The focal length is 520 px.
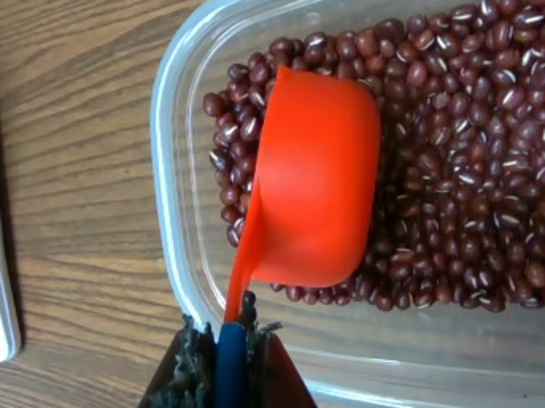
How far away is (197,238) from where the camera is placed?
163 millimetres

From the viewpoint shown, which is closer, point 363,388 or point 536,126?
point 536,126

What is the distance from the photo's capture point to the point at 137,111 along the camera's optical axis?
25.3 cm

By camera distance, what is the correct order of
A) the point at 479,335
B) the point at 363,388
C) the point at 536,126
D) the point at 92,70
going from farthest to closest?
1. the point at 92,70
2. the point at 363,388
3. the point at 479,335
4. the point at 536,126

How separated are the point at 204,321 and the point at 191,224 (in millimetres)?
30

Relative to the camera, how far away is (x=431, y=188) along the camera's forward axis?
0.168 meters

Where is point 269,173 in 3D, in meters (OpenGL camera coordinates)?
(-0.001, 0.008, -0.131)

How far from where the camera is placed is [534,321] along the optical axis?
7.21 inches

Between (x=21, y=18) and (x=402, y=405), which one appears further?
(x=21, y=18)

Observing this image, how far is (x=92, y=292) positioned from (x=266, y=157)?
0.620ft

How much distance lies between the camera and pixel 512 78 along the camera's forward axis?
150mm

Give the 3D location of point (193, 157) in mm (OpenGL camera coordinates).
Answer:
(-25, 15, -162)

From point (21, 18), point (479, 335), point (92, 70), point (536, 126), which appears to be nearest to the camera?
point (536, 126)

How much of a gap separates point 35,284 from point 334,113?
0.243 meters

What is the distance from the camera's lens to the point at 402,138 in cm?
16.6

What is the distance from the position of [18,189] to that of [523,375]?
275 millimetres

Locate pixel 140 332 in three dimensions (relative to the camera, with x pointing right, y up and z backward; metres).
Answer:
(-0.069, -0.067, -0.269)

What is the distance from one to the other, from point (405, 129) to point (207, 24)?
0.070 metres

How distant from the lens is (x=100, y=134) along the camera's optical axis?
0.873 ft

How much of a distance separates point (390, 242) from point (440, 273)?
0.019 metres

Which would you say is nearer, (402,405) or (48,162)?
(402,405)

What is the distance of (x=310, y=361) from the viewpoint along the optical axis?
0.225 m

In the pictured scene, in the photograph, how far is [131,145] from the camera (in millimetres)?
258
